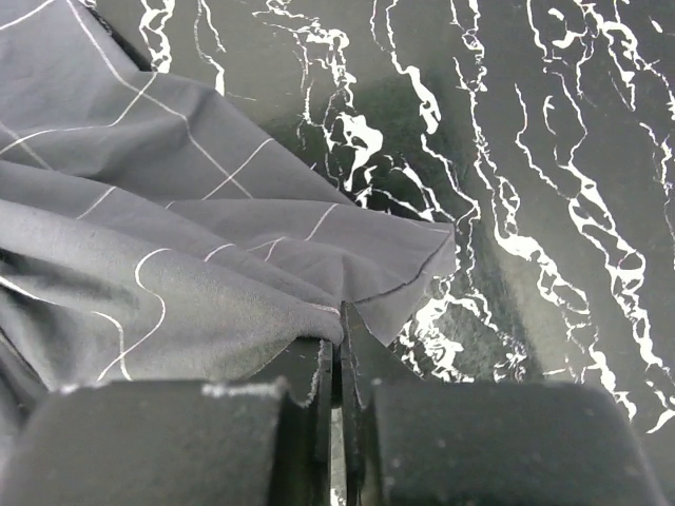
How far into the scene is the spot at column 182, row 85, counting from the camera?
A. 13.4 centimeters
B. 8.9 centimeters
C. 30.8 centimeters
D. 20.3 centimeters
C
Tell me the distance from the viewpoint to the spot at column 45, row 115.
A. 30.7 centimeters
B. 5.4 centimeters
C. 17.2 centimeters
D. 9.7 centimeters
A
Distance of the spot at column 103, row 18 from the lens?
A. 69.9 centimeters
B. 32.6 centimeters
B
